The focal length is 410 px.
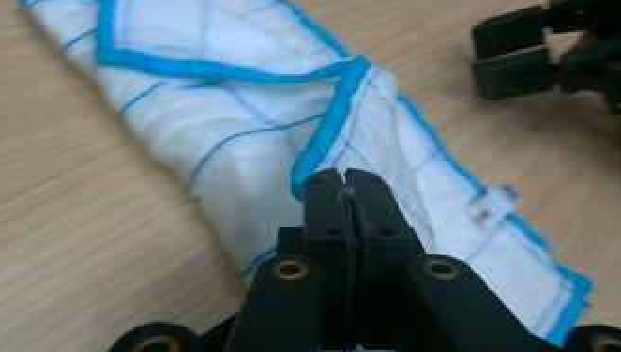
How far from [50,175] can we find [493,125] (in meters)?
0.228

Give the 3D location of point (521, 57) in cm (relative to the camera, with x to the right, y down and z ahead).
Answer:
(11.2, -6.3, 22.2)

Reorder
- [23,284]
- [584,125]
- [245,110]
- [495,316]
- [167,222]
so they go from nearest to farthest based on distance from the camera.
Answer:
[495,316]
[23,284]
[167,222]
[245,110]
[584,125]

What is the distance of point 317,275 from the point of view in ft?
0.233

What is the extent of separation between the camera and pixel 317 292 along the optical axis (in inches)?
2.64

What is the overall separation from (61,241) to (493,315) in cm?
14.0

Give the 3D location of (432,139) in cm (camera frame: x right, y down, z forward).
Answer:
(6.4, -1.9, 21.6)

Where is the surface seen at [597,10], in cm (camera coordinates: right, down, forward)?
(15.8, -9.1, 23.2)

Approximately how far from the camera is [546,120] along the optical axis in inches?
10.33

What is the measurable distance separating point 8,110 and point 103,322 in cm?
10.1

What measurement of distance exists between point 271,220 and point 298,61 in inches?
4.02

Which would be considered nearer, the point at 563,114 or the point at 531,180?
the point at 531,180

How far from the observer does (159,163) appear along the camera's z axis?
0.559ft

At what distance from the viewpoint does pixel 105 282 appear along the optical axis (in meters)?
0.137

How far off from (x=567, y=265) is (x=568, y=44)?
0.705 feet

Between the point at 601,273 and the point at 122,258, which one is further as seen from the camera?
the point at 601,273

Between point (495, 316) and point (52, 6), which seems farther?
point (52, 6)

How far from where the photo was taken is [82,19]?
7.41 inches

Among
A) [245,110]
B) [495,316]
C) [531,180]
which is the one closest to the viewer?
[495,316]

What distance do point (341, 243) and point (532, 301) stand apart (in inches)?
5.44

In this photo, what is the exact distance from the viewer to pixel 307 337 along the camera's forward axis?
2.23 inches

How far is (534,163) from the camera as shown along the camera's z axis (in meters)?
0.235

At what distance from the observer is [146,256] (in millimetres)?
146
